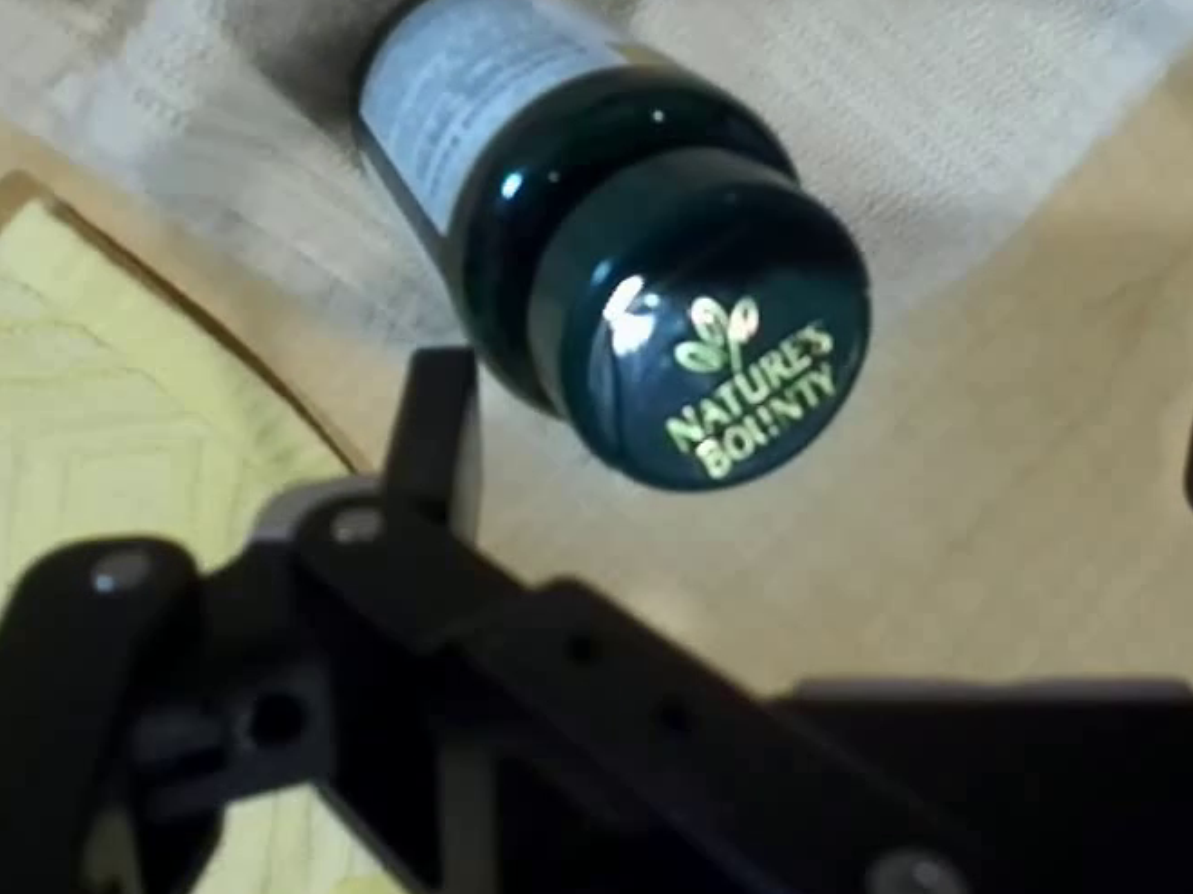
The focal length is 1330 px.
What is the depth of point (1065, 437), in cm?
33.3
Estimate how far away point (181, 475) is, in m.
0.247
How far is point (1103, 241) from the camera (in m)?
0.311
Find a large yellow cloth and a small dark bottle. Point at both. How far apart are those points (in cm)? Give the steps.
Large yellow cloth: at (47, 422), depth ≈ 23.4 cm
Small dark bottle: at (650, 268), depth ≈ 14.8 cm
Gap in the image plane ≈ 10.6 cm
Depth gap = 23.4 - 14.8 = 8.6 cm
Total distance = sqrt(gap in the image plane^2 + depth gap^2) = sqrt(10.6^2 + 8.6^2) = 13.6 cm
